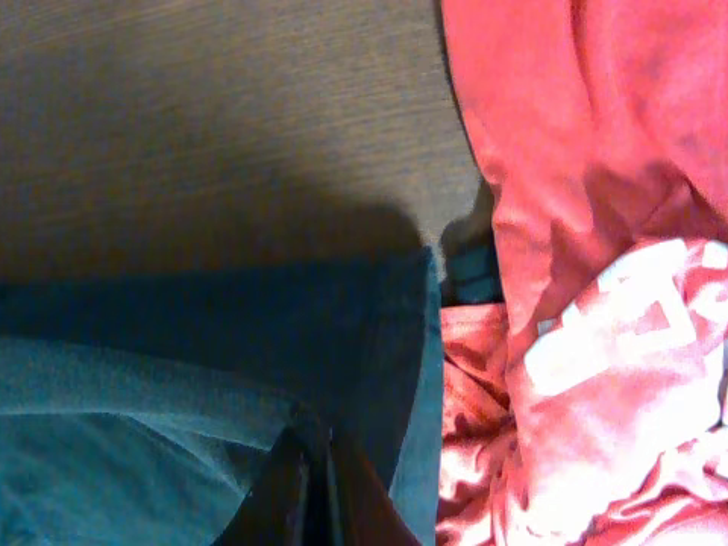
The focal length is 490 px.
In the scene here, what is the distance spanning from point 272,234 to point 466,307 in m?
0.112

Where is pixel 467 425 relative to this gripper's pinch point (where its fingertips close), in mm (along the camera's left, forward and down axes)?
(-66, 182, 49)

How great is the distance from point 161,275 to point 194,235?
34 mm

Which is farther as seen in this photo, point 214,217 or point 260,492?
point 214,217

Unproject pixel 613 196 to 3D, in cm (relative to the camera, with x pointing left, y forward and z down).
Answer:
(-11.2, 23.4, -3.5)

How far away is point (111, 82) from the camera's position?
0.261m

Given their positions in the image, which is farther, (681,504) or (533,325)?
(681,504)

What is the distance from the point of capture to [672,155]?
228 mm

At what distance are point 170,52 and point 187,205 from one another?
82mm

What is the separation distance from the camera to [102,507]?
1.082 feet

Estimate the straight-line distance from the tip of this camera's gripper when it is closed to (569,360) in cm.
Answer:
17.0

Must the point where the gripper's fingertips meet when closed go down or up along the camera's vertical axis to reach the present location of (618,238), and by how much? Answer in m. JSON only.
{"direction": "up", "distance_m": 0.050}

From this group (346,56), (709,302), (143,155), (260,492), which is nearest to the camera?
(260,492)

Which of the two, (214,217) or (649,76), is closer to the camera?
(649,76)

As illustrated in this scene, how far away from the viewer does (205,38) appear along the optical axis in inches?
9.87

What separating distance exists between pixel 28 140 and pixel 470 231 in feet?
0.860

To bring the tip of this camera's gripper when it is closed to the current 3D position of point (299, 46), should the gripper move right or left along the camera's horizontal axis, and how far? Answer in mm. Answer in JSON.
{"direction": "left", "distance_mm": 23}

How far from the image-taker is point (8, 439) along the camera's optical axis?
33.1 cm

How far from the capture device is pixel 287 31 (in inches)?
9.70

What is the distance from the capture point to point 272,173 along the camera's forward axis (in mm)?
265

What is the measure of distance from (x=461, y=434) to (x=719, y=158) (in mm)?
178

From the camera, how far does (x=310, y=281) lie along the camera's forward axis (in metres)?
0.271

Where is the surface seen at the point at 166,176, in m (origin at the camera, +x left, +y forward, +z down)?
(0.113, 0.271, -0.055)

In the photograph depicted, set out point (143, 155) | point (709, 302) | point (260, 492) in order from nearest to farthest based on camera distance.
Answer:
1. point (260, 492)
2. point (709, 302)
3. point (143, 155)

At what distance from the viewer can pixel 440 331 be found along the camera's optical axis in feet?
0.849

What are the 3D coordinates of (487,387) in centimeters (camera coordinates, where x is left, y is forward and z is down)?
(-6.5, 27.1, 6.1)

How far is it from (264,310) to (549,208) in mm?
150
